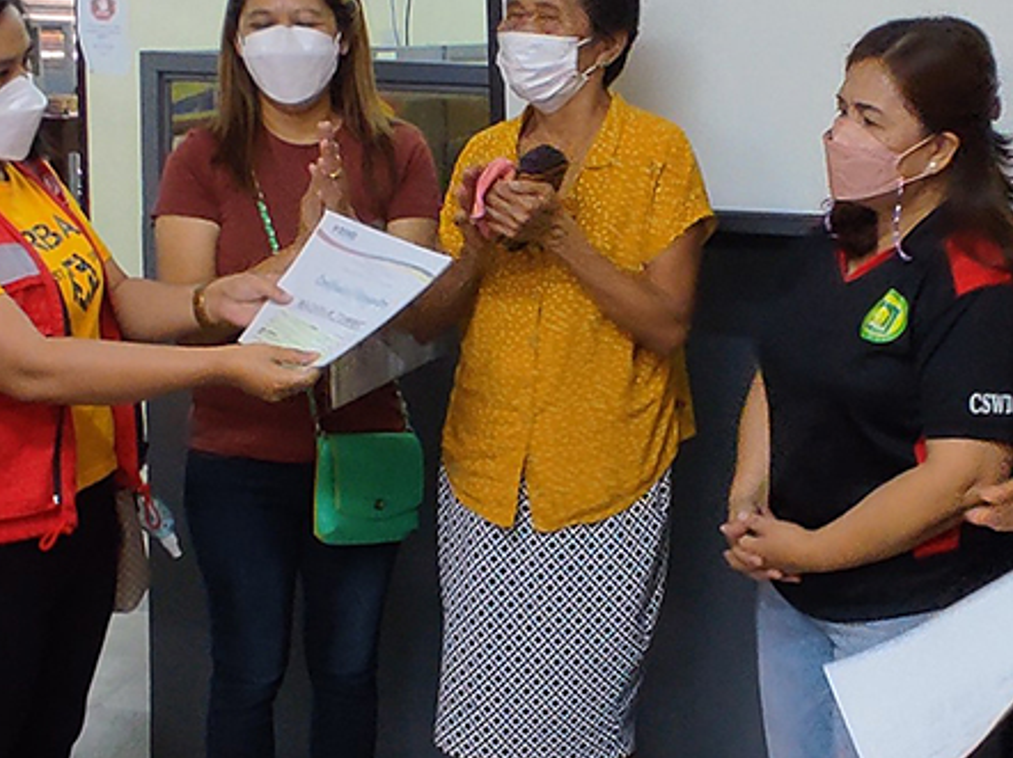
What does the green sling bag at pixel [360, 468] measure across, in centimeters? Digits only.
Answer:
16.6
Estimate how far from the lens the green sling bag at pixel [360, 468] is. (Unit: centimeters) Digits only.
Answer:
252.5
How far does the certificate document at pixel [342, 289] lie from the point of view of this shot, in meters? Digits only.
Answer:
2.242
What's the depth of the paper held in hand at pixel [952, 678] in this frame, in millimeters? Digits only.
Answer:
1735
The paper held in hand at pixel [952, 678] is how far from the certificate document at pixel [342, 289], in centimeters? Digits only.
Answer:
84.7
